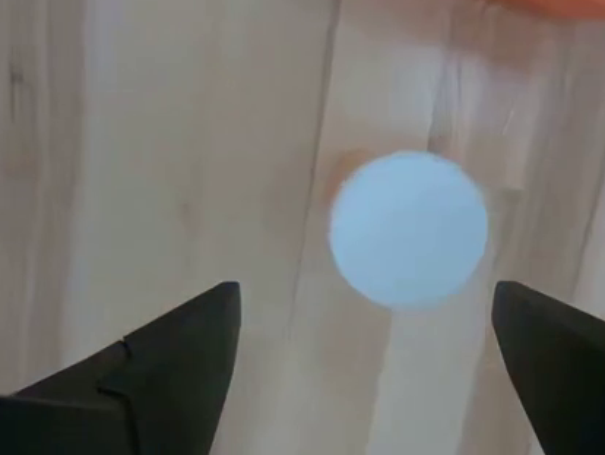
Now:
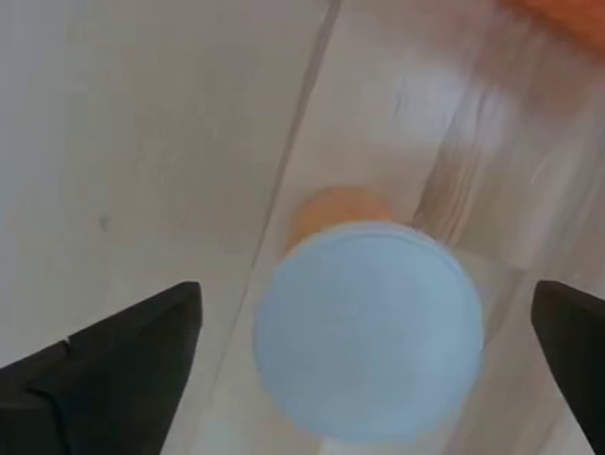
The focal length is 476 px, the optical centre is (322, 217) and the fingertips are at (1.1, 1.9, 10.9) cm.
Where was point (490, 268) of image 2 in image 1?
[490, 193]
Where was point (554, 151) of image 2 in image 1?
[522, 93]
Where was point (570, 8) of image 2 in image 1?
out of view
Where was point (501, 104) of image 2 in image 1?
[474, 64]
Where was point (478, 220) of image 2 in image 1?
[474, 157]
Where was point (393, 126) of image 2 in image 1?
[396, 96]
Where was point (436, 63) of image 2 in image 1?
[420, 41]
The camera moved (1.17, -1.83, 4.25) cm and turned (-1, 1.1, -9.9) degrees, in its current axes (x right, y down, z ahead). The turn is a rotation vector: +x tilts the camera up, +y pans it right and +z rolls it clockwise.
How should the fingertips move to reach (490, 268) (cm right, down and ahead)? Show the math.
Match in image 1: (490, 193)
Lens distortion: small
Without the rotation = (490, 193) rotated by (1, -1.1, 9.9) degrees = (482, 213)
Shift in y = 213 - 268 = -55 px
Pixels from centre = 213 - 217 = -4 px
Depth = (focal length * move down - pixels from centre * move ahead) / shift = (476 * (-1.83) - (-4) * 4.25) / (-55) = (-871.08 - (-17)) / (-55) = -854.08 / (-55) = 15.5 cm
Right of the camera = (x - centre x) * depth / focal length = (490 - 322) * 15.5 / 476 = 5.5 cm
Down from the camera = (y - centre y) * depth / focal length = (268 - 217) * 15.5 / 476 = 1.7 cm
Offset = (right, down, depth) - fingertips = (5.5, 1.7, 15.5) - (1.1, 1.9, 10.9) = (4.4, -0.2, 4.6) cm
Between the fingers? no
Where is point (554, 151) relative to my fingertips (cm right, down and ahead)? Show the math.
Match in image 1: (522, 93)
Lens distortion: small
Without the rotation = (522, 93) rotated by (1, -1.1, 9.9) degrees = (531, 121)
Shift in y = 121 - 151 = -30 px
Pixels from centre = 121 - 217 = -96 px
Depth = (focal length * move down - pixels from centre * move ahead) / shift = (476 * (-1.83) - (-96) * 4.25) / (-30) = (-871.08 - (-408)) / (-30) = -463.08 / (-30) = 15.4 cm
Right of the camera = (x - centre x) * depth / focal length = (554 - 322) * 15.4 / 476 = 7.5 cm
Down from the camera = (y - centre y) * depth / focal length = (151 - 217) * 15.4 / 476 = -2.1 cm
Offset = (right, down, depth) - fingertips = (7.5, -2.1, 15.4) - (1.1, 1.9, 10.9) = (6.4, -4.0, 4.5) cm
Between the fingers? no
